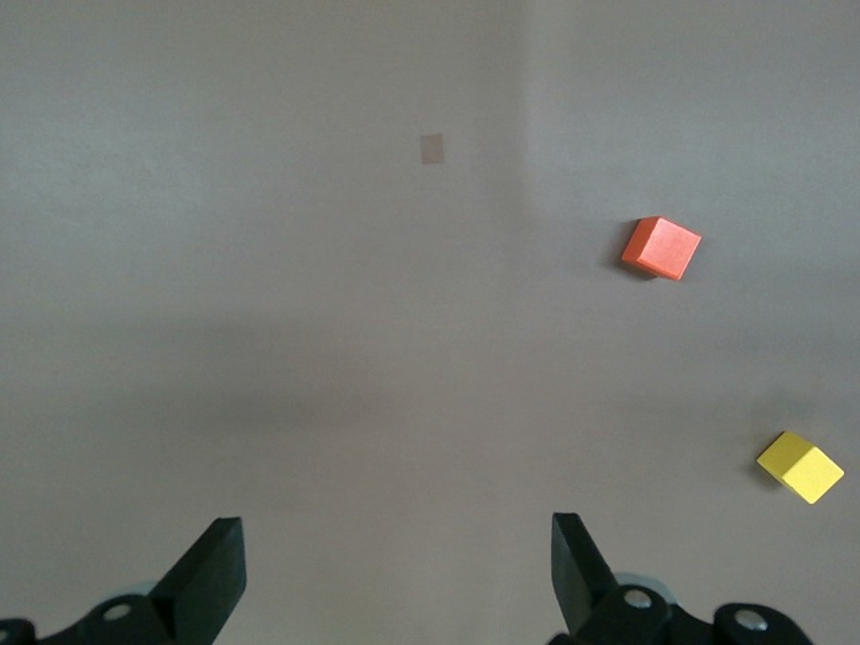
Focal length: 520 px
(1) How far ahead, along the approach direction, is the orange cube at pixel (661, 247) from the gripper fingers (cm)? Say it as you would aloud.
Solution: thirty-six centimetres
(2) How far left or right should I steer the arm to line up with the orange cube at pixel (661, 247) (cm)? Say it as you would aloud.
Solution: right: twenty-four centimetres
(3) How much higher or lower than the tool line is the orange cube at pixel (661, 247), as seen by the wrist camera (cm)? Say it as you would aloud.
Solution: up: eleven centimetres
